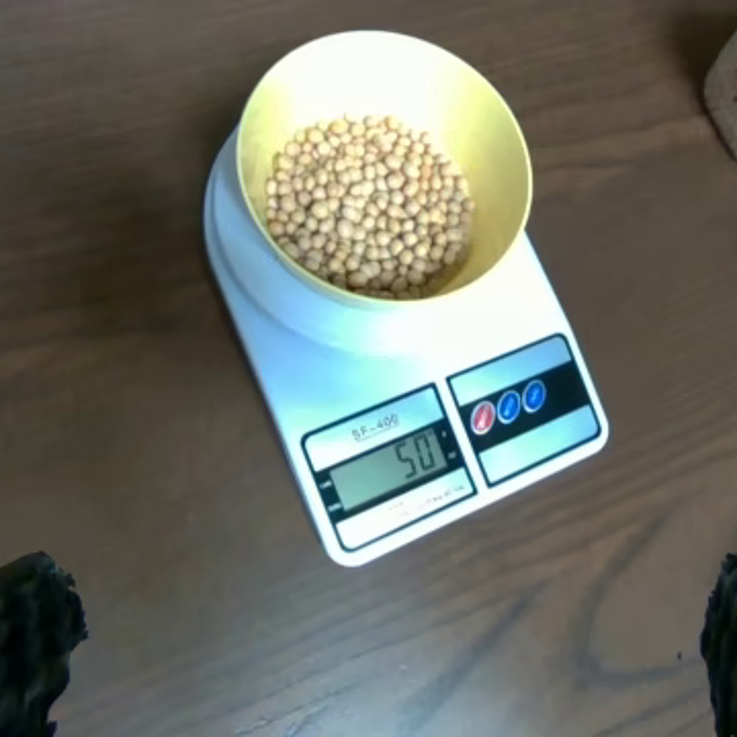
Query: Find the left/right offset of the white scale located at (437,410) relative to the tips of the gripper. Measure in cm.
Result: right: 1.8 centimeters
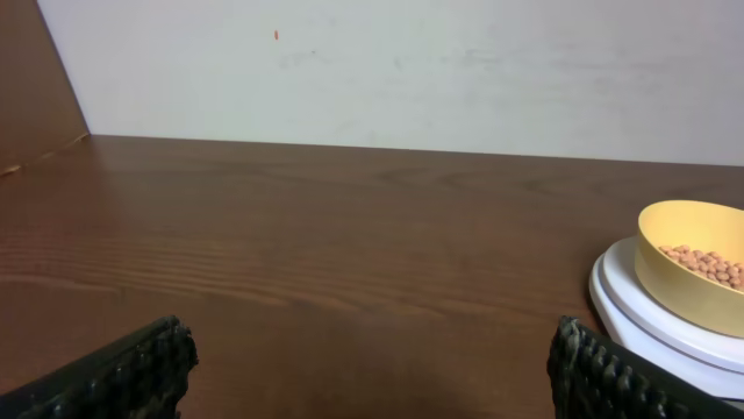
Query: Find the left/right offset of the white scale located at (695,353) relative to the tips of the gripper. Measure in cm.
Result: right: 21.6 centimeters
